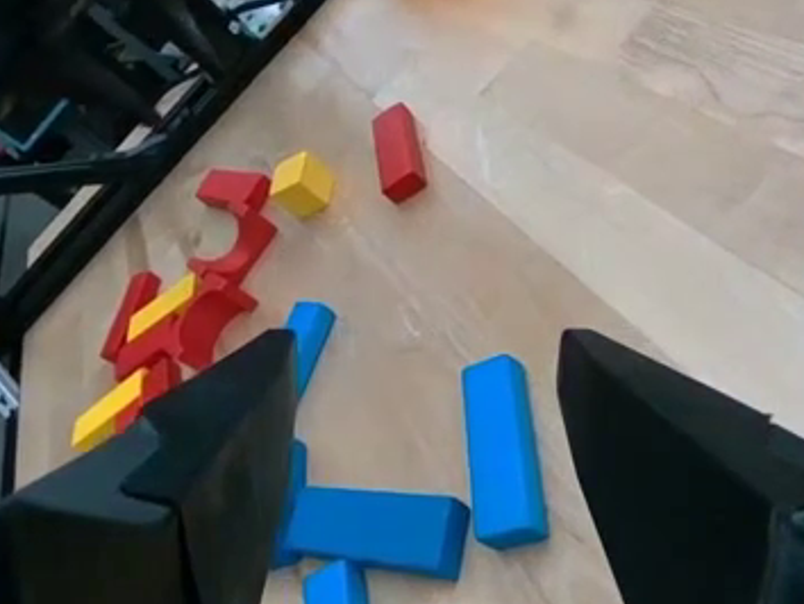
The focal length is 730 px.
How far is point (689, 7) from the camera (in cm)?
37.8
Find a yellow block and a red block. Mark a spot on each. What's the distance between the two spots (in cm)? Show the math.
Yellow block: at (303, 182), depth ~ 49.7 cm
Red block: at (394, 126), depth ~ 47.6 cm
Gap across the image ~ 7.0 cm
Depth gap = 49.7 - 47.6 = 2.1 cm
Distance = sqrt(gap across the image**2 + depth gap**2) = sqrt(7.0**2 + 2.1**2) = 7.3 cm
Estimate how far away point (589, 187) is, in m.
0.356
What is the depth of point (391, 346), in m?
0.388
